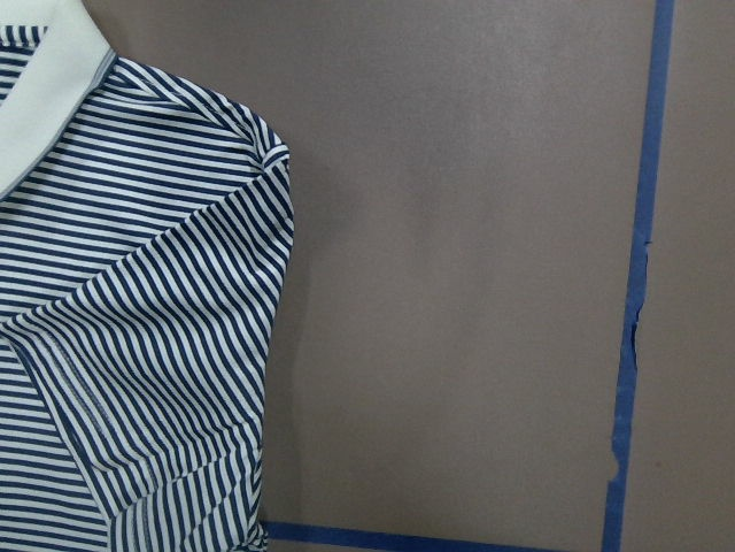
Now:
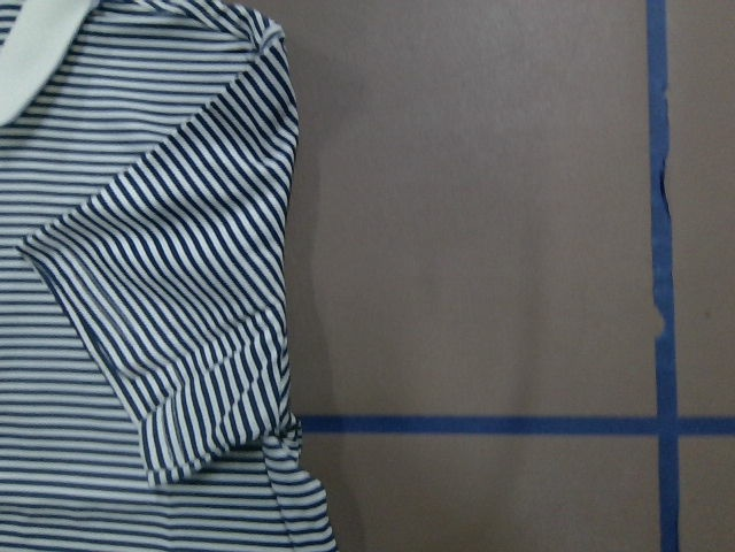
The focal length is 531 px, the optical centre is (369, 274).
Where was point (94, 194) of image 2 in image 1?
[80, 286]
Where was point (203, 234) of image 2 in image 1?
[188, 338]
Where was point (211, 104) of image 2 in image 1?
[208, 209]
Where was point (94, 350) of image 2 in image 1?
[67, 437]
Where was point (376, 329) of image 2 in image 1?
[347, 443]
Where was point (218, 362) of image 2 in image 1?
[192, 469]
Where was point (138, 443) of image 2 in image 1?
[105, 536]
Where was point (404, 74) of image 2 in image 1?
[402, 196]
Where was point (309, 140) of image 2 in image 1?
[302, 247]
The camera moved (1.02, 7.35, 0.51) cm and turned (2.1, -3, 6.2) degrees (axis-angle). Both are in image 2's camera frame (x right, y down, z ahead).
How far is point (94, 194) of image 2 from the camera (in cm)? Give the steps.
Same point in image 1: (80, 286)
Lens distortion: small
Corrected for the turn = (80, 286) rotated by (-2.1, 3, -6.2) degrees = (118, 334)
Shift in y = 334 - 194 = 140 px
Pixels from centre = 334 - 274 = 60 px
Depth = (focal length * move down - pixels from centre * move ahead) / shift = (531 * 7.35 - 60 * 0.51) / 140 = (3902.85 - 30.6) / 140 = 3872.25 / 140 = 27.7 cm
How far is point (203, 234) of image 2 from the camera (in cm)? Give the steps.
Same point in image 1: (188, 338)
Lens distortion: small
Corrected for the turn = (188, 338) rotated by (-2.1, 3, -6.2) degrees = (226, 374)
Shift in y = 374 - 234 = 140 px
Pixels from centre = 374 - 274 = 100 px
Depth = (focal length * move down - pixels from centre * move ahead) / shift = (531 * 7.35 - 100 * 0.51) / 140 = (3902.85 - 51) / 140 = 3851.85 / 140 = 27.5 cm
